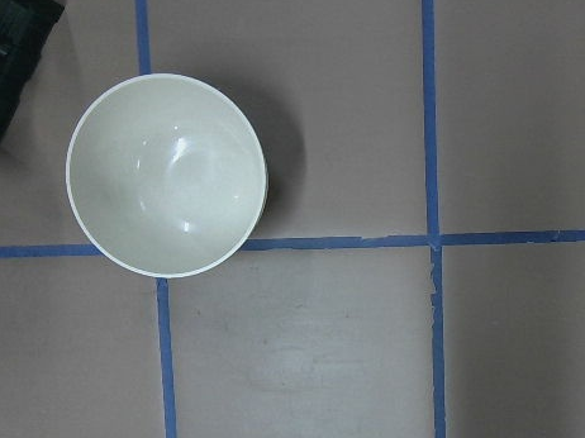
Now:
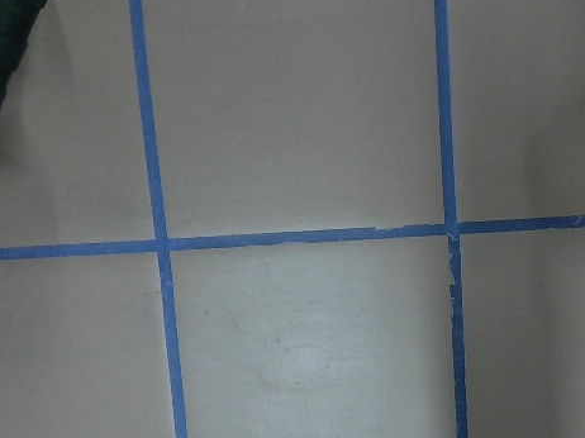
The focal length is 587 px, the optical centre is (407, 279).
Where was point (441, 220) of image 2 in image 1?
[424, 231]
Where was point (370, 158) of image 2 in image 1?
[358, 171]
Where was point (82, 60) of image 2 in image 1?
[91, 72]
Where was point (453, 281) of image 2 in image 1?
[434, 290]
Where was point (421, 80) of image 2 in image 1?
[408, 97]
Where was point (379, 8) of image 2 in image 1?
[370, 29]
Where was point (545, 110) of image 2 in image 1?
[526, 129]
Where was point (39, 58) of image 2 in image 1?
[51, 70]
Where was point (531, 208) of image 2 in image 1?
[511, 222]
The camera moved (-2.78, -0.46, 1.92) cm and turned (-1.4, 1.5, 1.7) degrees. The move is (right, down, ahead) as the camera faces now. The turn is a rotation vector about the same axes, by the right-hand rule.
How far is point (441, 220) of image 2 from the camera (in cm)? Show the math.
Match in image 1: (424, 231)
Lens distortion: small
With the camera's turn undone = (424, 231) rotated by (1.4, -1.5, -1.7) degrees = (407, 216)
Parallax in x = 407 - 441 = -34 px
Pixels from centre = 407 - 407 = 0 px
Depth = (focal length · move right - pixels from centre · move ahead) / parallax = (587 · (-2.78) - 0 · 1.92) / (-34) = (-1631.86 - 0) / (-34) = -1631.86 / (-34) = 48.0 cm
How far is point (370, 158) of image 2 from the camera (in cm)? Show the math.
Match in image 1: (358, 171)
Lens distortion: small
With the camera's turn undone = (358, 171) rotated by (1.4, -1.5, -1.7) degrees = (339, 158)
Parallax in x = 339 - 370 = -31 px
Pixels from centre = 339 - 407 = -68 px
Depth = (focal length · move right - pixels from centre · move ahead) / parallax = (587 · (-2.78) - (-68) · 1.92) / (-31) = (-1631.86 - (-130.56)) / (-31) = -1501.3 / (-31) = 48.4 cm
